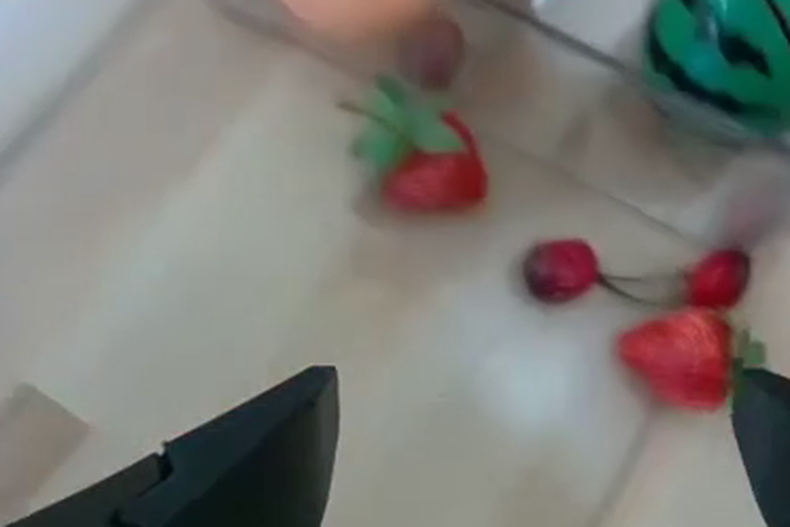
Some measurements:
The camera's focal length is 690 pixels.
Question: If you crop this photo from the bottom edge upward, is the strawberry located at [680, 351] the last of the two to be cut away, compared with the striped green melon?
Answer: no

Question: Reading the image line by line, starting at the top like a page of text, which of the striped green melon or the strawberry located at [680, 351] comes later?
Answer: the strawberry

